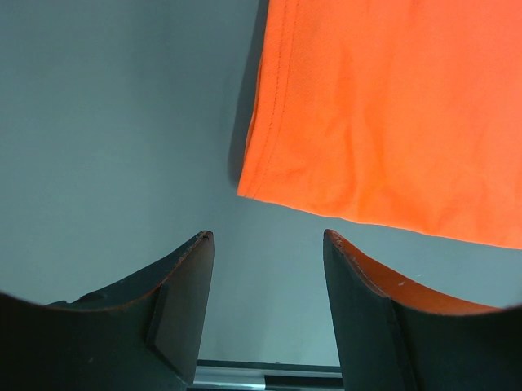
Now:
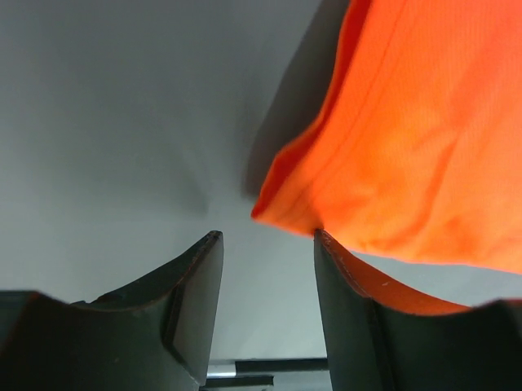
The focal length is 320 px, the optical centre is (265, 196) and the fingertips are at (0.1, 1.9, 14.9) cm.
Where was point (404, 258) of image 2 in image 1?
[351, 218]
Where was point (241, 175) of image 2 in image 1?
[225, 166]
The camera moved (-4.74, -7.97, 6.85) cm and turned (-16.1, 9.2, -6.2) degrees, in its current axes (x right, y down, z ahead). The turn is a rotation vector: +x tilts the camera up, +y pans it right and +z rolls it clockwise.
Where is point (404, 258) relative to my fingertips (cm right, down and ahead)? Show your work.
Match in image 1: (351, 218)
Lens distortion: small
With the camera's turn undone = (351, 218) rotated by (16.1, -9.2, 6.2) degrees = (301, 134)
Shift in y = 134 − 258 = -124 px
Pixels from centre = 134 − 196 = -62 px
Depth = (focal length × move down − pixels from centre × move ahead) ÷ shift = (320 × (-7.97) − (-62) × 6.85) ÷ (-124) = (-2550.4 − (-424.7)) ÷ (-124) = -2125.7 ÷ (-124) = 17.1 cm
Right of the camera = (x − centre x) × depth ÷ focal length = (404 − 265) × 17.1 ÷ 320 = 7.4 cm
Down from the camera = (y − centre y) × depth ÷ focal length = (258 − 196) × 17.1 ÷ 320 = 3.3 cm
From the fingertips = (right, down, depth) − fingertips = (7.4, 3.3, 17.1) − (0.1, 1.9, 14.9) = (7.3, 1.4, 2.2) cm
Between the fingers? no
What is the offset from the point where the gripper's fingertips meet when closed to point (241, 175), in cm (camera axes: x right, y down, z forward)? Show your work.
Match in image 1: (225, 166)
Lens distortion: small
With the camera's turn undone = (225, 166) rotated by (16.1, -9.2, 6.2) degrees = (175, 60)
Shift in y = 60 − 175 = -115 px
Pixels from centre = 60 − 196 = -136 px
Depth = (focal length × move down − pixels from centre × move ahead) ÷ shift = (320 × (-7.97) − (-136) × 6.85) ÷ (-115) = (-2550.4 − (-931.6)) ÷ (-115) = -1618.8 ÷ (-115) = 14.1 cm
Right of the camera = (x − centre x) × depth ÷ focal length = (241 − 265) × 14.1 ÷ 320 = -1.1 cm
Down from the camera = (y − centre y) × depth ÷ focal length = (175 − 196) × 14.1 ÷ 320 = -0.9 cm
From the fingertips = (right, down, depth) − fingertips = (-1.1, -0.9, 14.1) − (0.1, 1.9, 14.9) = (-1.2, -2.8, -0.8) cm
Between the fingers? no
